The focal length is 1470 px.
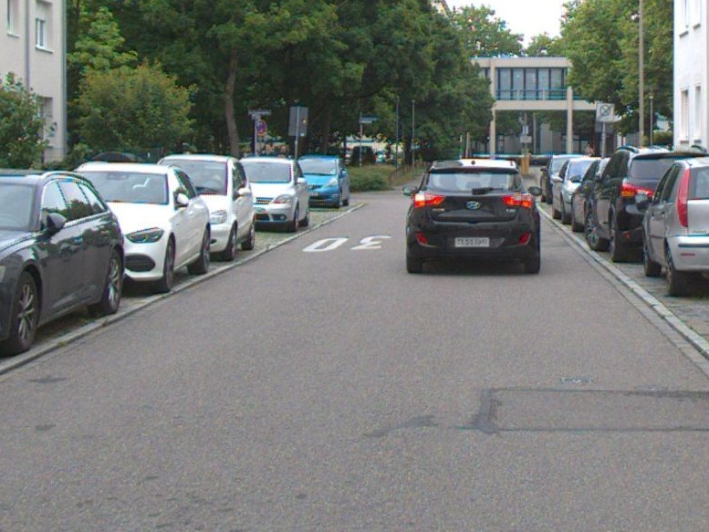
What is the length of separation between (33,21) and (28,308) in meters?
32.9

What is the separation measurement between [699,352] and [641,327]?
1.87 m

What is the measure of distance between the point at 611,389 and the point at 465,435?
1.98m

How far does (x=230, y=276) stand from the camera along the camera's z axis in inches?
827

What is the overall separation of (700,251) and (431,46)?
54353 mm

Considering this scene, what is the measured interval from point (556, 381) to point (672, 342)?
96.3 inches

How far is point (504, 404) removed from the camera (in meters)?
9.23

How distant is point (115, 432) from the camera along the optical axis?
29.2ft

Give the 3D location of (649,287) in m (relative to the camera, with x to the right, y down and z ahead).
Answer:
(3.46, 0.26, 17.15)

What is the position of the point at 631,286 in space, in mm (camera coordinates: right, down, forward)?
(3324, 253, 17524)

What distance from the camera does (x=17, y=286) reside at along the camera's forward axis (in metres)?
12.4

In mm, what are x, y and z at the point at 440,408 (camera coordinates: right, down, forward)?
(543, 847, 9318)

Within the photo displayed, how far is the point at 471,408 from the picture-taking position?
30.2 feet

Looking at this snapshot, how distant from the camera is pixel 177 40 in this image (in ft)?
229

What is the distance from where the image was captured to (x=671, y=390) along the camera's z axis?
32.6 feet

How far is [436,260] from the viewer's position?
1896 centimetres

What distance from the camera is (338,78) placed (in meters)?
65.4
